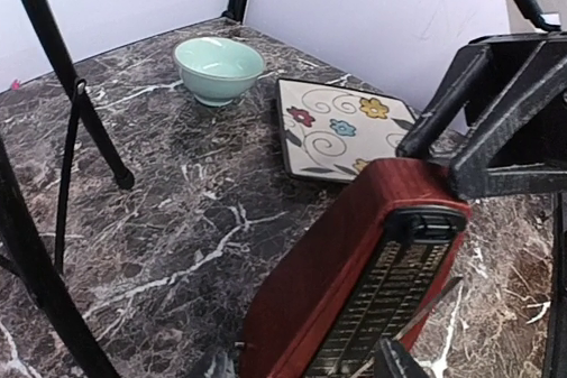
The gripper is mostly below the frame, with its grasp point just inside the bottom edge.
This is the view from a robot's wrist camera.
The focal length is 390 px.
Query: Based on this wrist cam shot, is the square floral plate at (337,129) left of where the TCP is now?
Result: No
Query: Which way and how far, horizontally and vertically, to line the fingers up with the stand leg at (33,2)? I need it in cm. No need to be exact. Just the number. Positive means right and down.
Result: [-13, -10]
